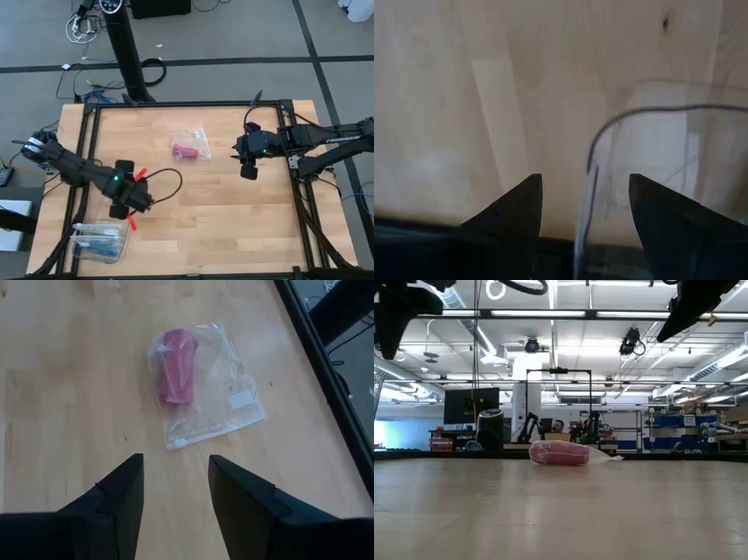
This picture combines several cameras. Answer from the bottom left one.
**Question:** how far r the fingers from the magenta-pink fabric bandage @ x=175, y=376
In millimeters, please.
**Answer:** The straight-line distance between the gripper tips and the magenta-pink fabric bandage @ x=175, y=376 is 246 millimeters.

